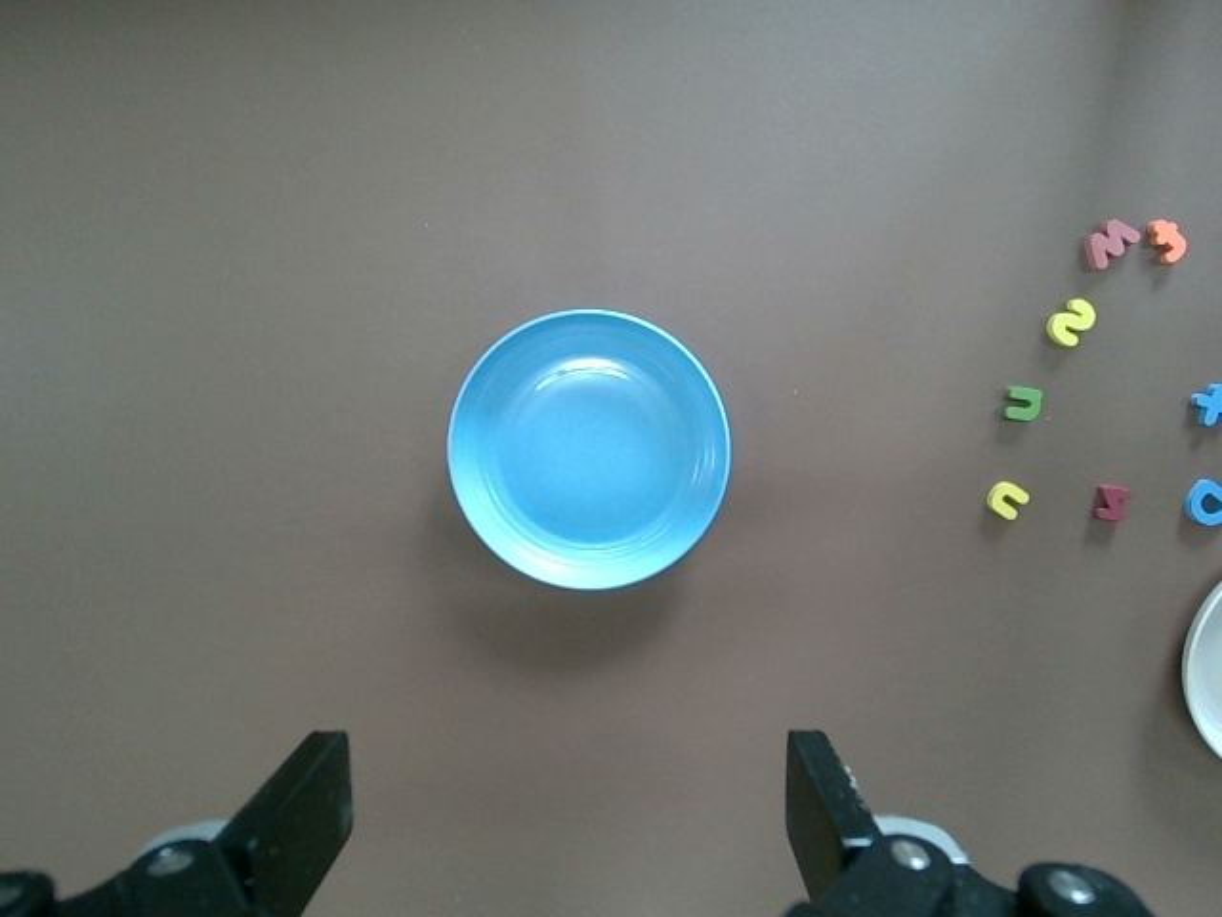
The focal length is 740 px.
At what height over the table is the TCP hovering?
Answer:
The tips are 38.5 cm up.
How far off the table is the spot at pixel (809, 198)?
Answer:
It's 0.0 cm up.
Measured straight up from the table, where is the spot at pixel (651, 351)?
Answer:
Its height is 1.7 cm.
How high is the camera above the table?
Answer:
It's 53.8 cm up.
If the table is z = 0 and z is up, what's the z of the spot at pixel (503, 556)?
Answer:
Its height is 2.4 cm.
